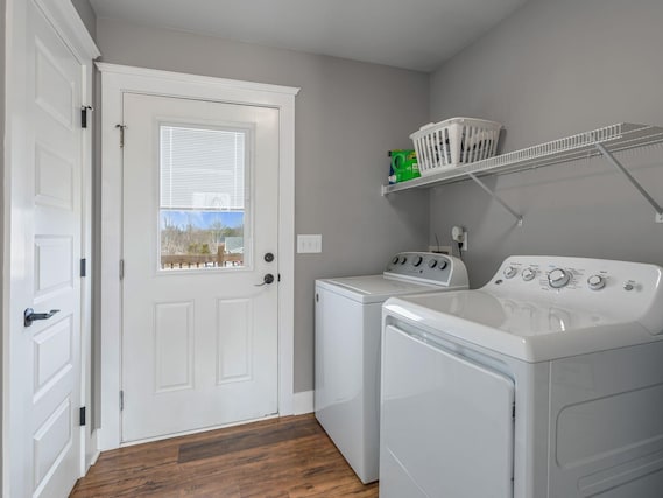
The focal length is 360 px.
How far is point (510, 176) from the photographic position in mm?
1928

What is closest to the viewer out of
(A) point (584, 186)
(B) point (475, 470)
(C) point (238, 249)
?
(B) point (475, 470)

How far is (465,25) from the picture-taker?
6.62ft

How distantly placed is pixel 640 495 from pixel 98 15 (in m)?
2.96

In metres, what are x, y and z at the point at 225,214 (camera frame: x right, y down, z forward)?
(-0.63, -0.21, 2.17)

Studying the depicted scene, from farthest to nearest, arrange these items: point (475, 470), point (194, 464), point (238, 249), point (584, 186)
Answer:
point (238, 249), point (194, 464), point (584, 186), point (475, 470)

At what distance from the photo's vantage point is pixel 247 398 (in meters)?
2.24

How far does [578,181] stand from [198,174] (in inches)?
76.0

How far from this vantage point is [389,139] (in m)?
2.52

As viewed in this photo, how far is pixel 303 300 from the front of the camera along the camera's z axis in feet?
7.65

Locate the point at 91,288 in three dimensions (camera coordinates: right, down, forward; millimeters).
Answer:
(-1254, 207, 1907)

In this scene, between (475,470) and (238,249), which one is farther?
(238,249)

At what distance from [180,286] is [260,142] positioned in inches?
38.3

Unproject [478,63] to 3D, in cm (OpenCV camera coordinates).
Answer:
(87, -110, 216)

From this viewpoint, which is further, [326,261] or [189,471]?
[326,261]

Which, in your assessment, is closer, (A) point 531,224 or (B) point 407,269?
(A) point 531,224

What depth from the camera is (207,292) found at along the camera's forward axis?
7.04 ft

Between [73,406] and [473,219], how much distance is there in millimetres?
2323

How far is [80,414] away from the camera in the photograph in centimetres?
176

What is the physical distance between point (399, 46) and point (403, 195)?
934mm

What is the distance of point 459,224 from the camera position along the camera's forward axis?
2320 mm

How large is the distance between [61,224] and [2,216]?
526 mm

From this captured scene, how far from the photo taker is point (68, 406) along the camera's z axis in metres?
1.65
